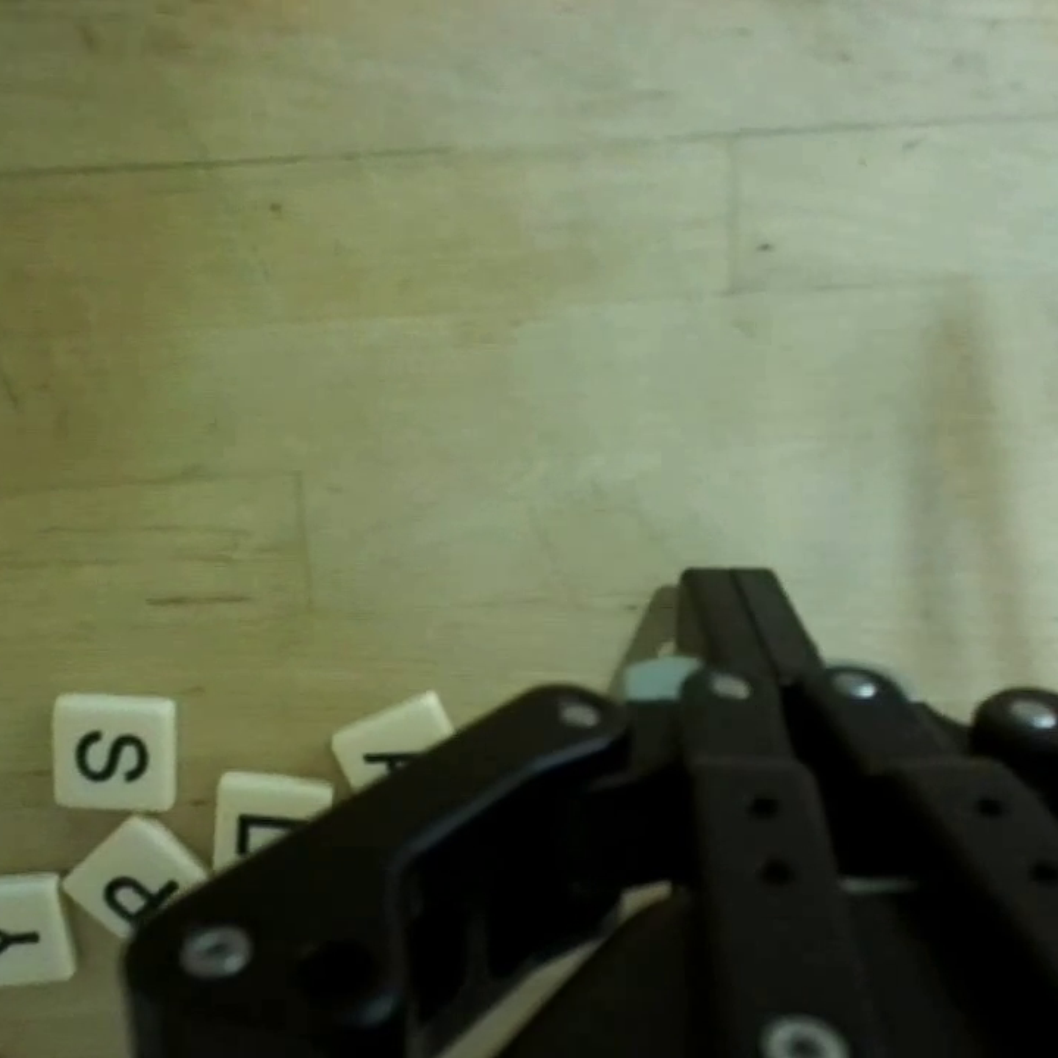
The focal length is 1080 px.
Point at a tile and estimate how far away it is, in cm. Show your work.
Position in the image: (138, 872)
Edges: (92, 916), (177, 839)
Size in pixels = sqrt((177 - 92)^2 + (916 - 839)^2) = 115 px
Physical size ≈ 2.0 cm
Depth = focal length * physical size / size in pixels = 1080 * 2.0 / 115 = 18.8 cm
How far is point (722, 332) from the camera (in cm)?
16.6
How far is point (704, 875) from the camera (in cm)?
8.8
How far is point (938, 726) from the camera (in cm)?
12.3
